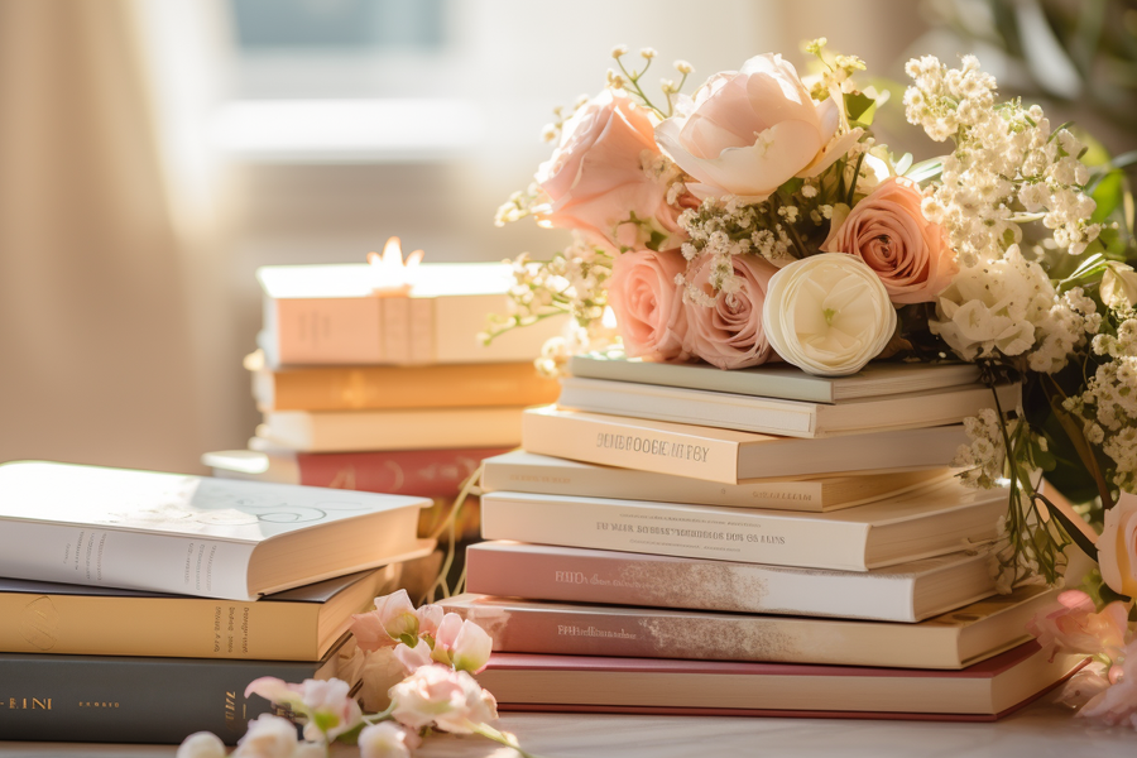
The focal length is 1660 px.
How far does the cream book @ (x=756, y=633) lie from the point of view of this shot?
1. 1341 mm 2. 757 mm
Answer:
2
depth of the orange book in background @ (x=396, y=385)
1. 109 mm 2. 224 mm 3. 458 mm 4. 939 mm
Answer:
4
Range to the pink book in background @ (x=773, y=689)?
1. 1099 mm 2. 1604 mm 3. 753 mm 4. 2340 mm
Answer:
3
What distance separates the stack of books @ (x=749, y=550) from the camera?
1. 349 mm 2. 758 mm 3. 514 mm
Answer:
2
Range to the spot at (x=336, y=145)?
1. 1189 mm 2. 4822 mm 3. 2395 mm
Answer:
1
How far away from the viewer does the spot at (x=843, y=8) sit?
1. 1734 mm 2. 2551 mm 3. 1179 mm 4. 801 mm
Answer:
3
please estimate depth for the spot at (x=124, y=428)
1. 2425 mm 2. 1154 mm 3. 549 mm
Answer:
2
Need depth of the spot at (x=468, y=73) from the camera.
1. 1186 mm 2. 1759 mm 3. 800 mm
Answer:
1
